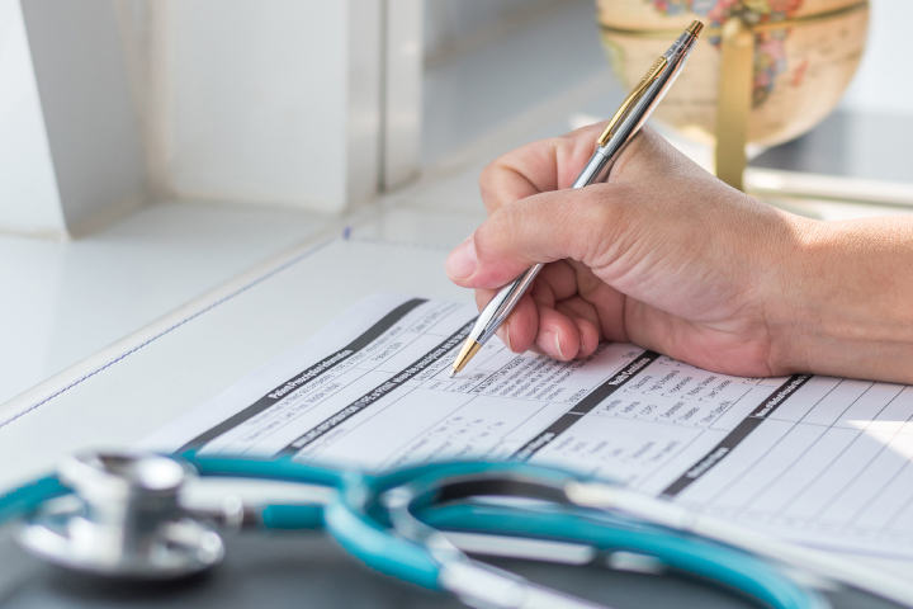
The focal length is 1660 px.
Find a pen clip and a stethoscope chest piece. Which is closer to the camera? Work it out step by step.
Pen clip: at (633, 99), depth ≈ 52.5 cm
Stethoscope chest piece: at (122, 522), depth ≈ 37.9 cm
Compare the depths: 37.9 < 52.5
Closer to the camera: stethoscope chest piece
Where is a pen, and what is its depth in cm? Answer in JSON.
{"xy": [590, 174], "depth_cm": 52.7}
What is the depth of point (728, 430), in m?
0.472
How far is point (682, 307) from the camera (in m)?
0.515
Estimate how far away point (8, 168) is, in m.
0.639
